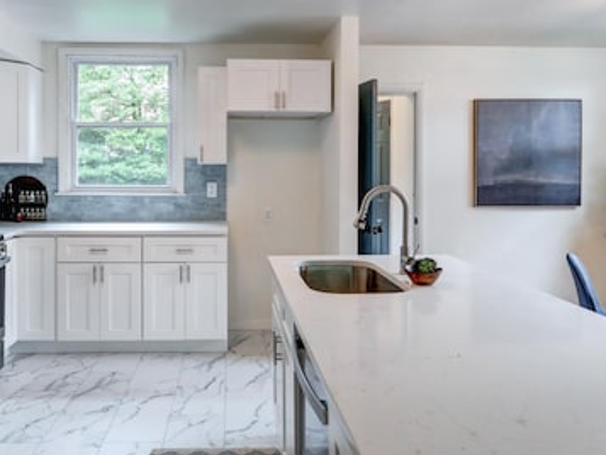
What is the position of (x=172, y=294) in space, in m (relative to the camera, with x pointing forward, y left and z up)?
(3.67, 0.98, -0.49)

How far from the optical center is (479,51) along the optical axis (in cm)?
442

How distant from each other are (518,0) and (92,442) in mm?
3559

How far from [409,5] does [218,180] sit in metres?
1.99

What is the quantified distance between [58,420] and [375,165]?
2.46 meters

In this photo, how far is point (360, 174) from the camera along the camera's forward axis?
11.7 ft

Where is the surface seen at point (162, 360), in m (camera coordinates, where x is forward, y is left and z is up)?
(3.62, 1.03, -0.95)

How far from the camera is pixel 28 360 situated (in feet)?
11.4

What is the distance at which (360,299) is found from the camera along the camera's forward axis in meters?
1.82

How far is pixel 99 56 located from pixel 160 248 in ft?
5.71

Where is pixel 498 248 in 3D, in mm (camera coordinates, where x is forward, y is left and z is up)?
(4615, -1658, -159)

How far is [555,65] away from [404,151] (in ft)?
4.76

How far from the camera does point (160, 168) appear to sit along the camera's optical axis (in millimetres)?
4134

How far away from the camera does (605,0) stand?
3267mm

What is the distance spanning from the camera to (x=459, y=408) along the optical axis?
1.05 m

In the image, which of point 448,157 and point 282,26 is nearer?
point 282,26

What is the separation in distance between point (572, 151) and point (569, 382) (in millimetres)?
3910

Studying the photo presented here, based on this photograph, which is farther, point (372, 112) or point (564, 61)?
point (564, 61)

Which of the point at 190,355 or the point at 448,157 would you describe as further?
the point at 448,157

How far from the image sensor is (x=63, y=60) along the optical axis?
387 centimetres

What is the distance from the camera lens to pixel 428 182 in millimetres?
4474
